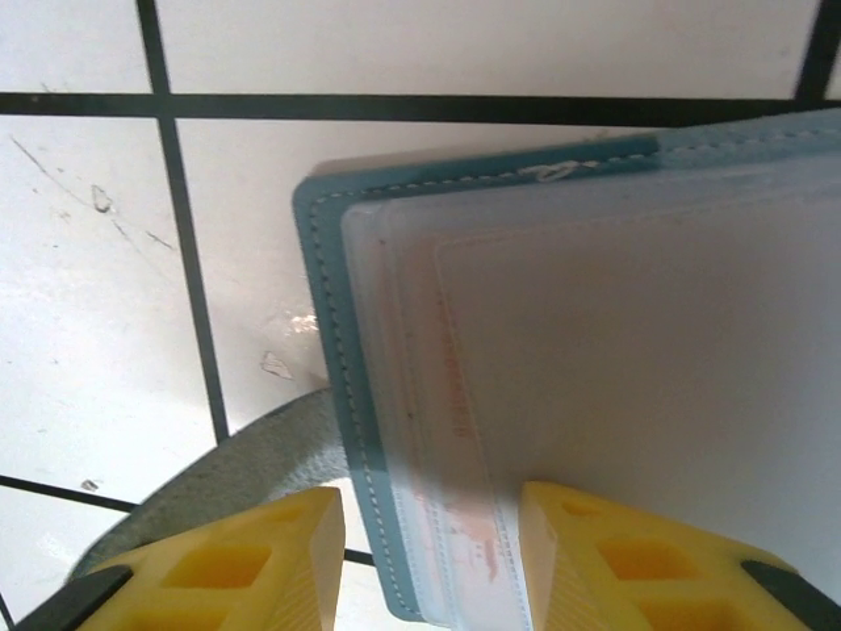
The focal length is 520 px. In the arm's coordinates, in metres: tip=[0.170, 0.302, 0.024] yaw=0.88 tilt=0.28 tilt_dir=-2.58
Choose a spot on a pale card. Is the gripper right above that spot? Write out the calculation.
Pale card: pixel (631, 355)
Where the gripper would land: (436, 500)
Error right in the image ≈ 0.030 m
Error up in the image ≈ 0.031 m
Image right, in the arm's axes = (cos(yaw), sin(yaw)) = (cos(0.88), sin(0.88)) = (0.637, 0.771)
Image up, in the arm's axes = (-sin(yaw), cos(yaw)) = (-0.771, 0.637)
Move = error right · image right + error up · image up = 0.030 · (0.637, 0.771) + 0.031 · (-0.771, 0.637) = (-0.005, 0.043) m
Goal = tip + move = (0.170, 0.302) + (-0.005, 0.043) = (0.165, 0.345) m
Length of the move = √((-0.005)² + 0.043²) = 0.043 m
Lined up (within 0.02 m)? 0.043 ≥ 0.02, so no
